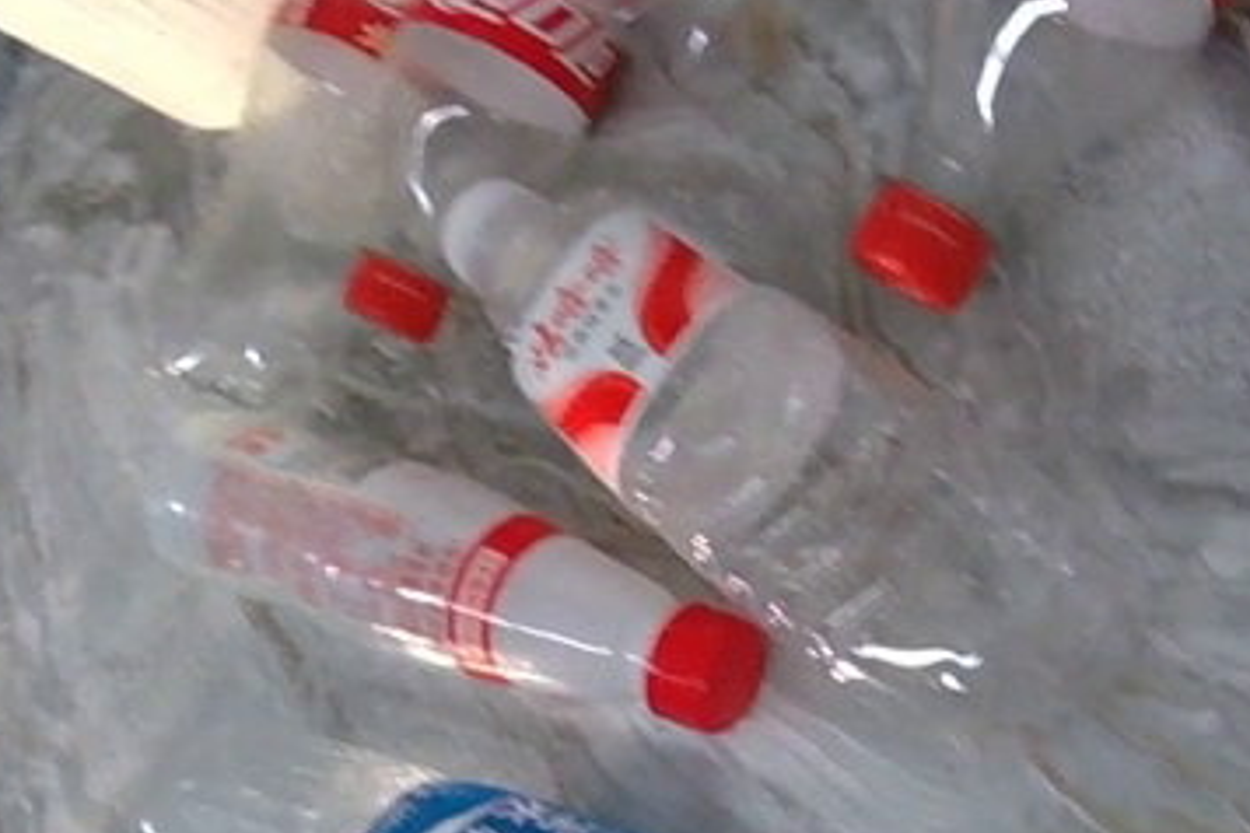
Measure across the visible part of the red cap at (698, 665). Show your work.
True size ≈ 3.0 cm
Opposite edges: (652, 650), (762, 687)
Size in pixels = sqrt((762 - 652)^2 + (687 - 650)^2) = 116 px
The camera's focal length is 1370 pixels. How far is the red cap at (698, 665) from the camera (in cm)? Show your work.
Depth = focal length * true size / size in pixels = 1370 * 3.0 / 116 = 35.4 cm
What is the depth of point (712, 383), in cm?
30.0
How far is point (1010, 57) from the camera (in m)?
0.301
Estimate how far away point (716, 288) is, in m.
0.308
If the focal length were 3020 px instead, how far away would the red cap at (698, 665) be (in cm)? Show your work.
Depth = focal length * true size / size in pixels = 3020 * 3.0 / 116 = 78.1 cm
